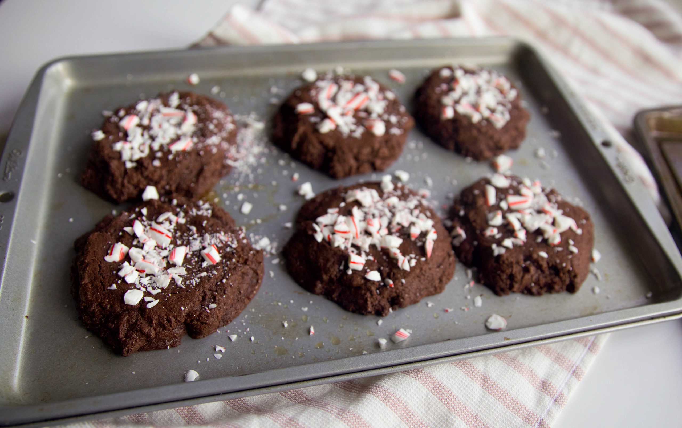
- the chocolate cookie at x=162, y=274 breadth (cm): 8.7
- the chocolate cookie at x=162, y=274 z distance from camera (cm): 28.2
